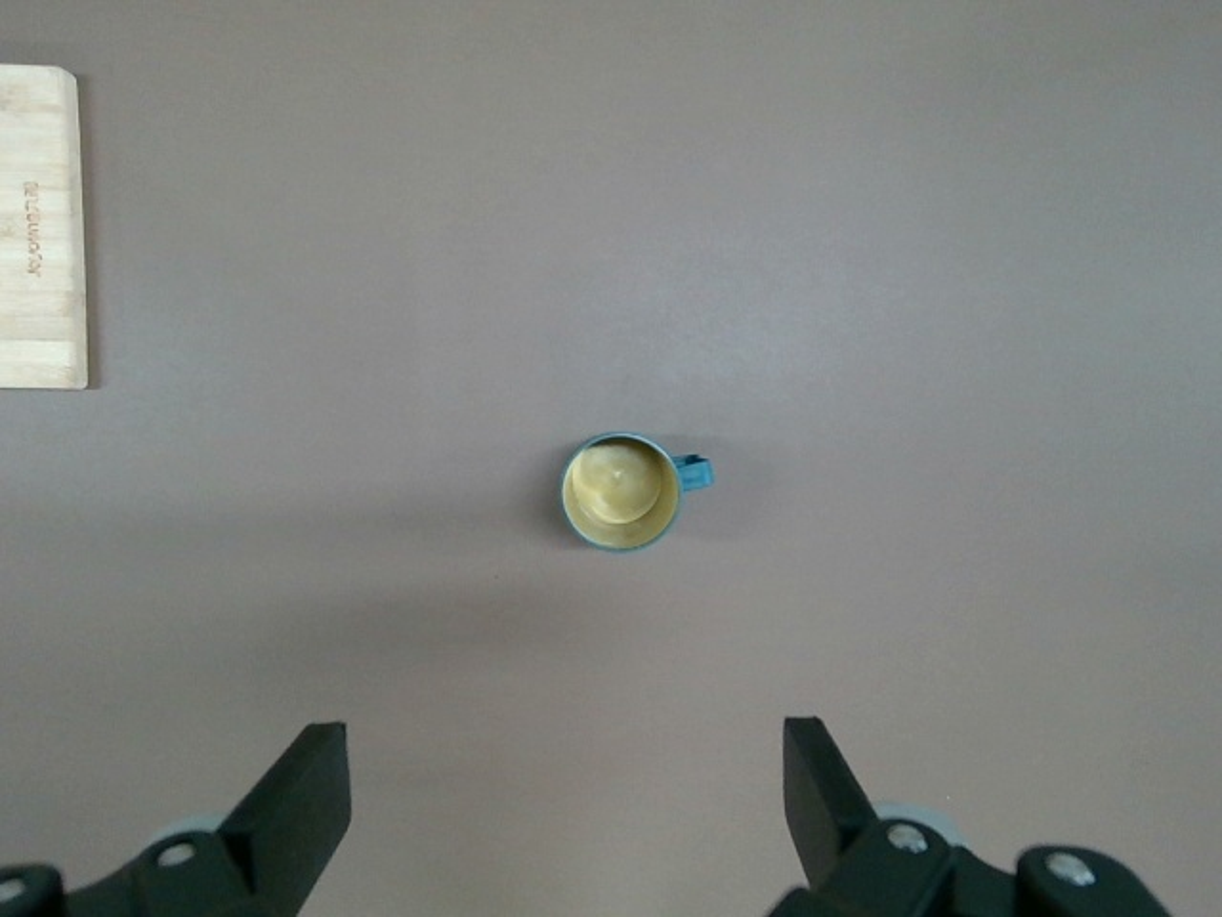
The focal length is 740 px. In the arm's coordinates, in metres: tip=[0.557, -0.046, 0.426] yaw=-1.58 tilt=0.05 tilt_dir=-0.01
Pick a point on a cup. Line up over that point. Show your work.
Cup: at (621, 486)
Going straight down, the gripper lands at: (597, 503)
Gap right in the picture ≈ 0.019 m
Gap up in the picture ≈ 0.013 m
Picture right, in the arm's axes = (cos(yaw), sin(yaw)) = (cos(-1.58), sin(-1.58)) = (-0.009, -1.000)
Picture up, in the arm's axes = (-sin(yaw), cos(yaw)) = (1.000, -0.009)
Move = gap right × picture right + gap up × picture up = 0.019 × (-0.009, -1.000) + 0.013 × (1.000, -0.009) = (0.013, -0.019) m
Target = tip + move = (0.557, -0.046) + (0.013, -0.019) = (0.570, -0.065) m
Length of the move = √(0.013² + (-0.019)²) = 0.023 m
Already lined up (within 0.02 m)? 0.023 ≥ 0.02, so no
